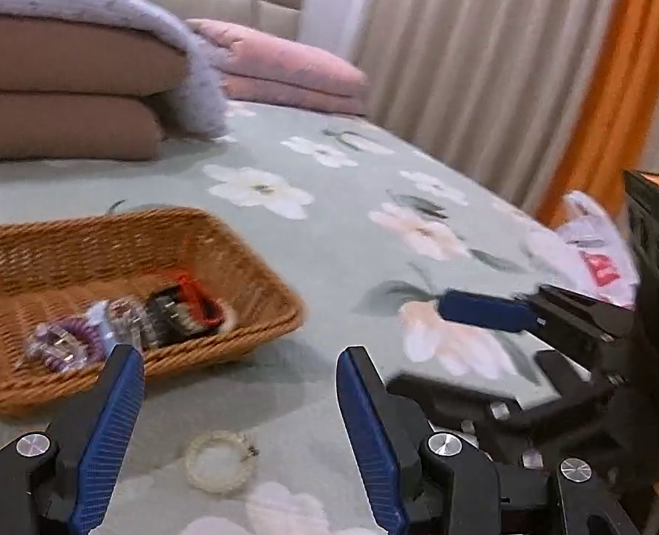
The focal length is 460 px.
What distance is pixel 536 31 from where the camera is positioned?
5.362ft

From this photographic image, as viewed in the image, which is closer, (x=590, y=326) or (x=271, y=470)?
(x=590, y=326)

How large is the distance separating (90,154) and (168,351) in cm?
49.0

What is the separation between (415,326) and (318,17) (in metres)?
2.239

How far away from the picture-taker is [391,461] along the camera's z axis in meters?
0.085

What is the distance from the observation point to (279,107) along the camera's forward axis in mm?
1455

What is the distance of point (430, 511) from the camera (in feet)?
0.253

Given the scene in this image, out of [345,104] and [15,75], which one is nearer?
[15,75]

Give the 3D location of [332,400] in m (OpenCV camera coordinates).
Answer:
(0.005, 0.119, 0.401)

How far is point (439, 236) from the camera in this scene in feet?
2.864

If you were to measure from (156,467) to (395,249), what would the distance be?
53.8 centimetres

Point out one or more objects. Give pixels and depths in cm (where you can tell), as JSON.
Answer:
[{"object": "pale bead bracelet", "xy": [220, 461]}, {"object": "wicker basket", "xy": [15, 248], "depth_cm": 33.4}, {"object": "pink quilt", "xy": [291, 70], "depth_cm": 143.6}]

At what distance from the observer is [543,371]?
1.872 ft

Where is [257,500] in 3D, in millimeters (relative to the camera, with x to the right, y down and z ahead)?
(-43, 163, 288)

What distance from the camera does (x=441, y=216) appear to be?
0.991 meters

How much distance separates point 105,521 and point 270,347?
0.768 ft

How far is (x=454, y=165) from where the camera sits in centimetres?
207.8

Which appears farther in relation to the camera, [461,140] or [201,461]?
[461,140]
